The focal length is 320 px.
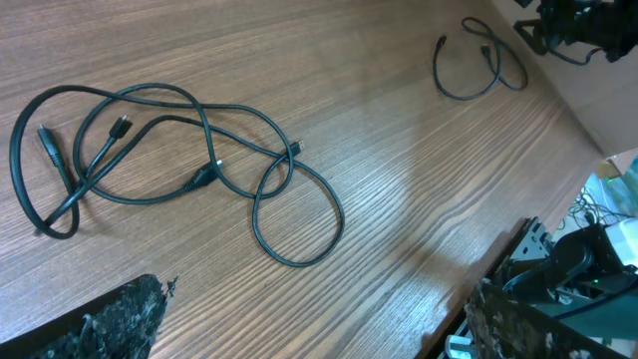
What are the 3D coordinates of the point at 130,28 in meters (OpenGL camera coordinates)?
(-0.234, 0.188, -0.395)

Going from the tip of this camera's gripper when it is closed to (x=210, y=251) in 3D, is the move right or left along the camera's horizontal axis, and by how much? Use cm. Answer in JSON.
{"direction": "left", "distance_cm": 11.7}

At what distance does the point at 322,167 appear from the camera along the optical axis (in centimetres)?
44.0

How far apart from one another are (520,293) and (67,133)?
0.587 metres

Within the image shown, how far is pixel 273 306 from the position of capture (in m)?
0.356

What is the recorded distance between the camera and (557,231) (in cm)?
143.8

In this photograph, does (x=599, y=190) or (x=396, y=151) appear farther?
(x=599, y=190)

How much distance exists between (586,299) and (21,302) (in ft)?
1.931

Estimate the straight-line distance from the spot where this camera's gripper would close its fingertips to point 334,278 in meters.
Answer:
0.312

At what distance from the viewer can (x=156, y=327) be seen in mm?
93

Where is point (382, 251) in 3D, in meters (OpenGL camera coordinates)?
(0.084, -0.096, -0.435)

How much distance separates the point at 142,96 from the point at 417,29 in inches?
20.18

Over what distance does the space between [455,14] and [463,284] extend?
57.4 cm

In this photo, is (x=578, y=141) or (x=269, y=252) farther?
(x=578, y=141)

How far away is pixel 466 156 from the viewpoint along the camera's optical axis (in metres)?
0.567

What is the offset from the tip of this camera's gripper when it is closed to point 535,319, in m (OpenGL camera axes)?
(0.048, 0.004, 0.026)

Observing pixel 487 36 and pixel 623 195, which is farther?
pixel 623 195

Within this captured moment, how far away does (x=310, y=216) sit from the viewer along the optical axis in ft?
1.343

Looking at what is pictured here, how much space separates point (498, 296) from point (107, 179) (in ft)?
1.201

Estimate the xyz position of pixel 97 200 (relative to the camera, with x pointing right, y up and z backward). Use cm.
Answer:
(-22.4, -2.1, -32.2)

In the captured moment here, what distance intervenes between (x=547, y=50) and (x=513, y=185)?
246 mm

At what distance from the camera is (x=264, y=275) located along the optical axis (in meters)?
0.363

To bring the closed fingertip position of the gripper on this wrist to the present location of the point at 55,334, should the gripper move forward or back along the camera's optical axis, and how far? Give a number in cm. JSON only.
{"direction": "back", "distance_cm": 3.6}

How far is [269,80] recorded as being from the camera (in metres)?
0.452

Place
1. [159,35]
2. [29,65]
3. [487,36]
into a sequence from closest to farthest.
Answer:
[29,65]
[159,35]
[487,36]

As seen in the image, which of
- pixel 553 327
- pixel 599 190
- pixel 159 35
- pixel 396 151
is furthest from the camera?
pixel 599 190

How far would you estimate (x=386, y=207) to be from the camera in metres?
0.461
